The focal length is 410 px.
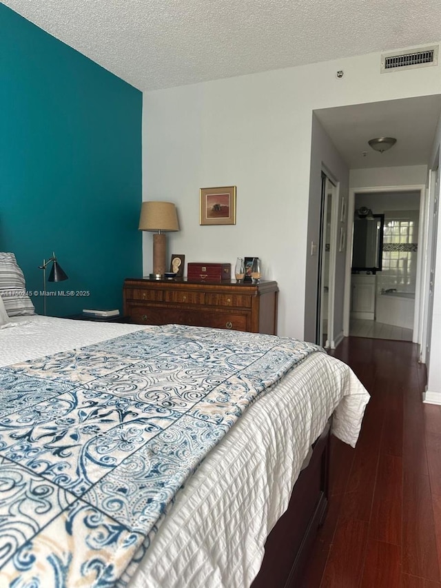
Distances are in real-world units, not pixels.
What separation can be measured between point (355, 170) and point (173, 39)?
139 inches

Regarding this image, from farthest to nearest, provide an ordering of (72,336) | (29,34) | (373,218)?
(373,218), (29,34), (72,336)

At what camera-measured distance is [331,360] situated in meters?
1.60

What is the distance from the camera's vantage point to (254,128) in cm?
364

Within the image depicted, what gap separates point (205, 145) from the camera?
3840 millimetres

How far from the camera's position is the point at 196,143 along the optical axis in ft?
12.7

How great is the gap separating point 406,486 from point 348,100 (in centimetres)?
285

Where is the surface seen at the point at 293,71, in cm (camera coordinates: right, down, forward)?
(62, -189, 346)

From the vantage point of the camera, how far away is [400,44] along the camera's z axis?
3043 mm

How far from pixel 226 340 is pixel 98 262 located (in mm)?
2235

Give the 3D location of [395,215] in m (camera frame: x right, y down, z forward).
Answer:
(3.25, -1.45, 7.52)

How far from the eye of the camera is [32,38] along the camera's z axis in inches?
110

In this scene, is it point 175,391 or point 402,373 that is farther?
point 402,373

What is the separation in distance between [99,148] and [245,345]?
2.64m

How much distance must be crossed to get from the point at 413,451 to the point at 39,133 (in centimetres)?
321

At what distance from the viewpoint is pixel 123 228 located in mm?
3848

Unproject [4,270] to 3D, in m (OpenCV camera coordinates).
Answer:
(-1.20, -0.13, 2.25)

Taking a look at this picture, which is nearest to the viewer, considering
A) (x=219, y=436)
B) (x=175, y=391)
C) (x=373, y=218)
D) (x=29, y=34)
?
(x=219, y=436)

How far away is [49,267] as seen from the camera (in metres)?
2.98

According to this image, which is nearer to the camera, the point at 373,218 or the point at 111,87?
the point at 111,87

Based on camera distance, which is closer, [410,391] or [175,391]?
[175,391]

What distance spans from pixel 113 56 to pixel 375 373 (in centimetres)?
364

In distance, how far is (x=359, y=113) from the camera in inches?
138
